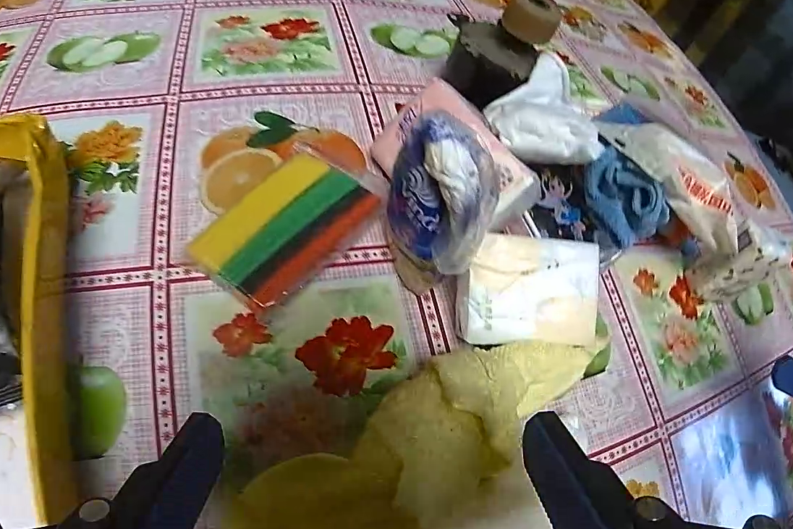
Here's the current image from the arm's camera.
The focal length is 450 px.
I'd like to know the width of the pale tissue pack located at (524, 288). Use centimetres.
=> Approximately 4.5 centimeters
